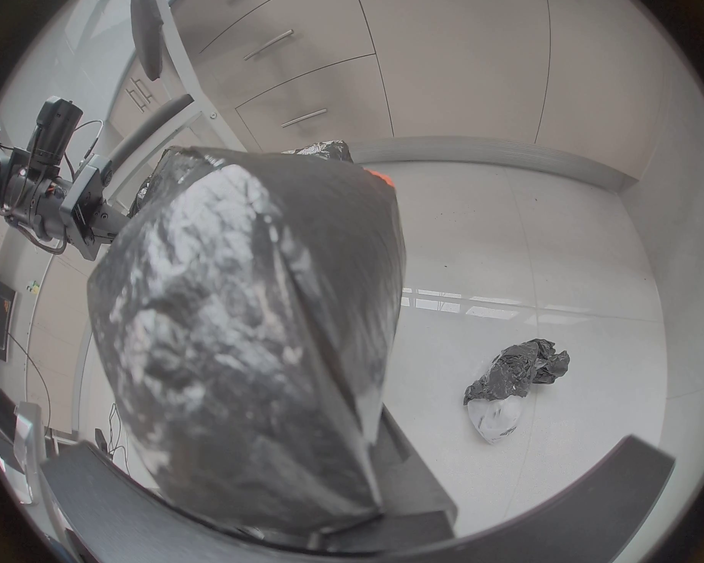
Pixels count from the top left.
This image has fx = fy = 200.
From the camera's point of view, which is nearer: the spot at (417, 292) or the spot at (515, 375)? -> In the depth comparison of the spot at (417, 292) and the spot at (515, 375), the closer one is the spot at (515, 375).
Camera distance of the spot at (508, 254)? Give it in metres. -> By my estimate, the spot at (508, 254) is 0.346 m from the camera.
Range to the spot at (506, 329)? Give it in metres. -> In this image, the depth of the spot at (506, 329) is roughly 0.290 m.
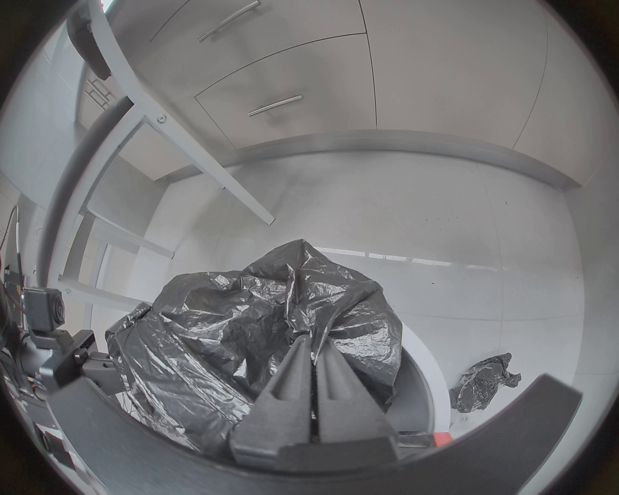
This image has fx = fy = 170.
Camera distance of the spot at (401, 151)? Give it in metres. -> By my estimate, the spot at (401, 151) is 0.425 m from the camera.
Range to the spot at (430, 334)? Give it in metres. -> In this image, the depth of the spot at (430, 334) is roughly 0.261 m.
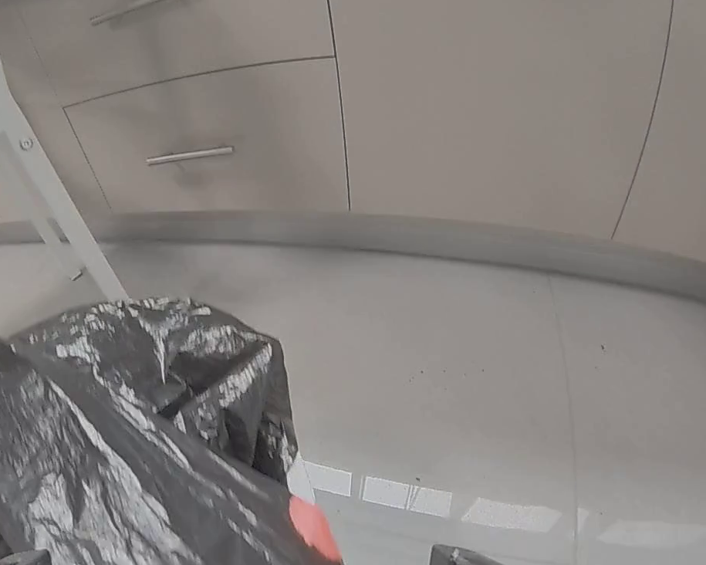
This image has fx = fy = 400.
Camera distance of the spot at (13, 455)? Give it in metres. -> By my estimate, the spot at (13, 455) is 0.110 m from the camera.
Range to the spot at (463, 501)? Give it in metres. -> In this image, the depth of the spot at (463, 501) is roughly 0.404 m.
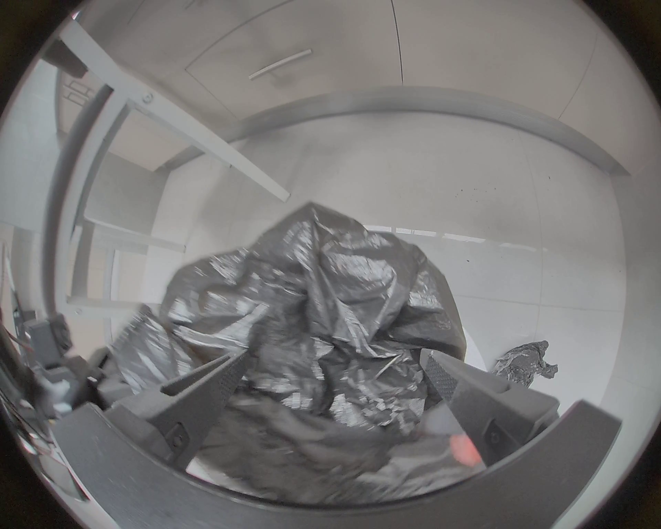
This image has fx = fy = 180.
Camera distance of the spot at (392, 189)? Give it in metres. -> By my estimate, the spot at (392, 189) is 0.349 m from the camera.
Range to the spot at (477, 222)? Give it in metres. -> In this image, the depth of the spot at (477, 222) is roughly 0.285 m.
